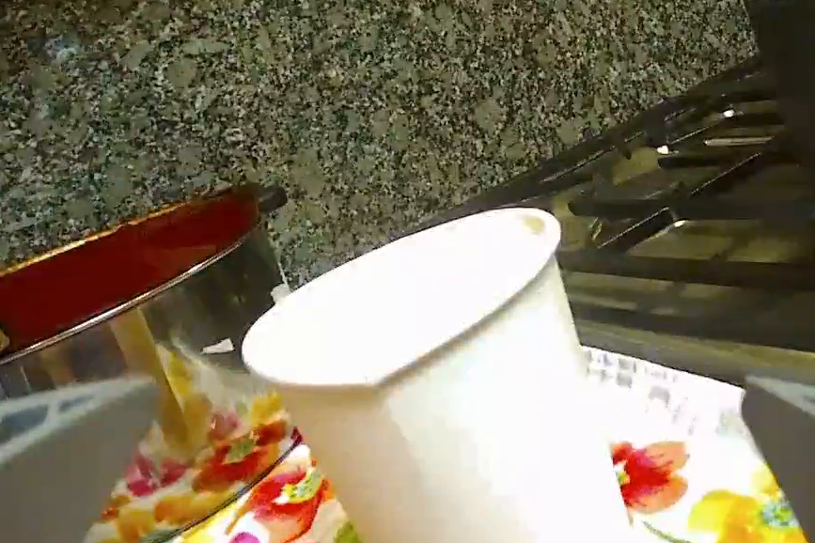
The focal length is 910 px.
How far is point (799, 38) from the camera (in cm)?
37.0
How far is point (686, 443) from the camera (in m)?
0.308
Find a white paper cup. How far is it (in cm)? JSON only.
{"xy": [426, 364], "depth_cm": 18.2}
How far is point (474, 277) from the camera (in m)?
0.249
